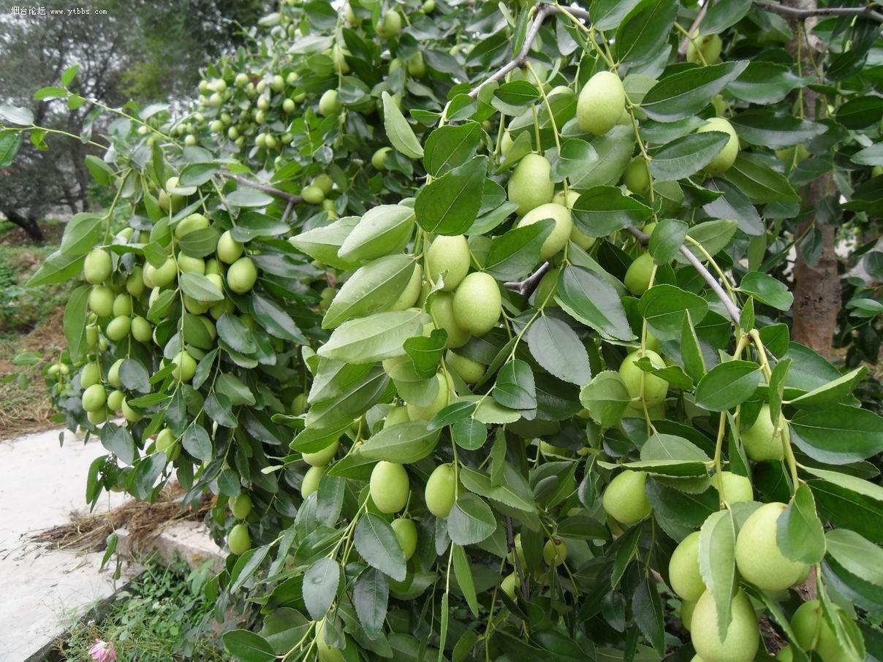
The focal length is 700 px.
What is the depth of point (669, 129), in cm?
39.3
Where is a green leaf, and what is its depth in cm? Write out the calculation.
Position in the image: (718, 564)
Opposite edges: (716, 512), (723, 640)
Size in the image = √((723 - 716)² + (640 - 512)²) = 128 px
Actual size ≈ 4.7 cm
Depth = focal length · actual size / size in the image = 700 · 4.7 / 128 = 25.7 cm
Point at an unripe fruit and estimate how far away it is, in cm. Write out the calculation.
Position in the image: (765, 552)
Opposite edges: (754, 511), (776, 590)
Size in the image = √((776 - 754)² + (590 - 511)²) = 82 px
Actual size ≈ 3.0 cm
Depth = focal length · actual size / size in the image = 700 · 3.0 / 82 = 25.6 cm
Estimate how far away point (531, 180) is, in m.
0.378
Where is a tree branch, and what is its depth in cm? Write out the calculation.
Position in the image: (702, 272)
Opposite edges: (628, 228), (741, 310)
Size in the image = √((741 - 628)² + (310 - 228)²) = 140 px
Actual size ≈ 6.9 cm
Depth = focal length · actual size / size in the image = 700 · 6.9 / 140 = 34.5 cm
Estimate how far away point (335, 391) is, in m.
0.362
